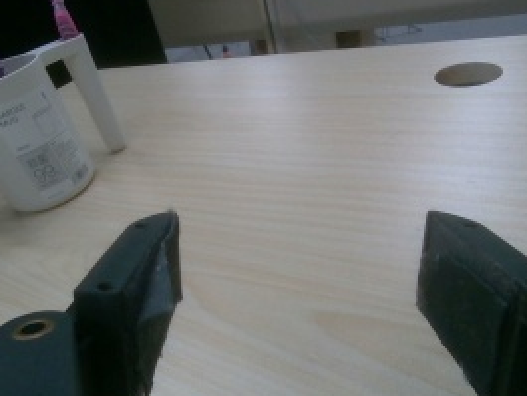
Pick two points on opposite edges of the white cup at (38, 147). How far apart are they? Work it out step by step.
True size ≈ 11.8 cm
Edges: (2, 60), (61, 201)
Apparent size = √((61 - 2)² + (201 - 60)²) = 153 px
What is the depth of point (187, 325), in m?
0.199
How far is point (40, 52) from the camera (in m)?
0.308
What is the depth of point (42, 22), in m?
1.042
